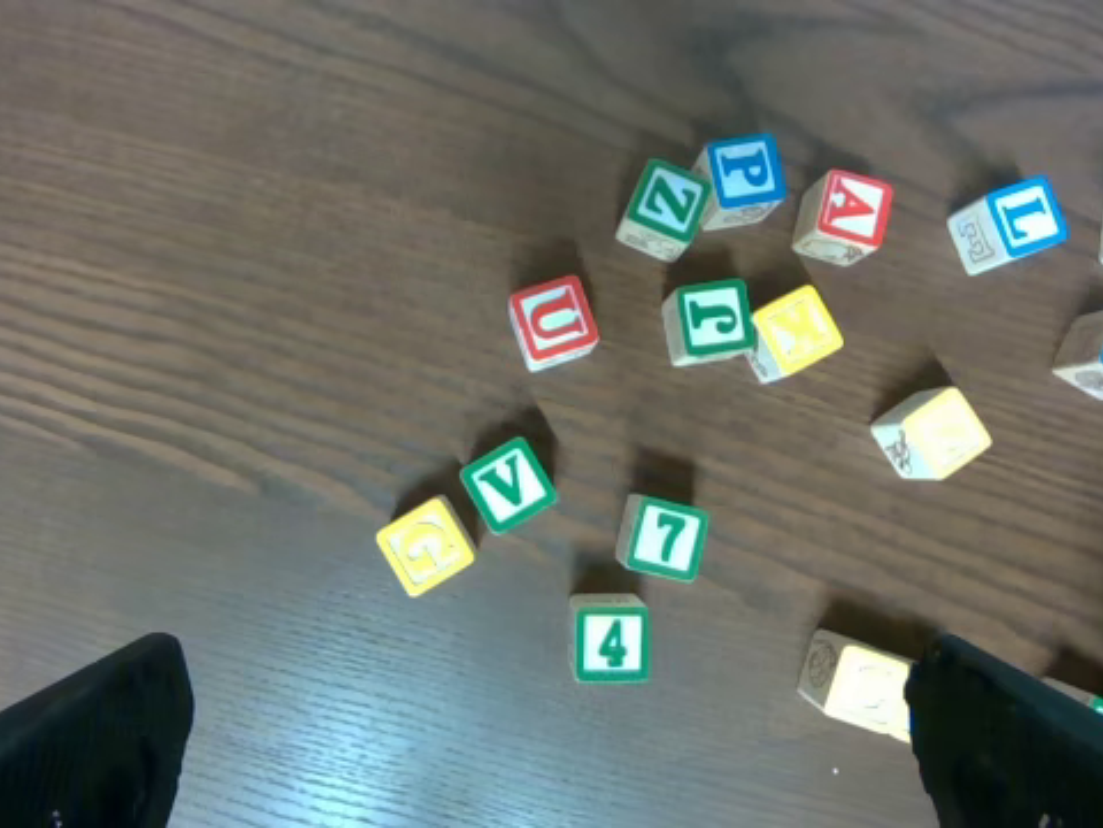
Input: To place the wooden block at pixel x=1009, y=226 at the yellow block at pixel x=428, y=548, which direction across the image would it travel, left or right?
(a) right
(b) left
Output: (b)
Input: So the gripper opens to 2 centimetres. Is the yellow block at pixel x=428, y=548 narrow enough for it?
(a) No
(b) Yes
Output: (a)
Input: Toward the wooden block at pixel x=1009, y=226 in the image: is the yellow block at pixel x=428, y=548 moved up or down?
(a) down
(b) up
Output: (b)
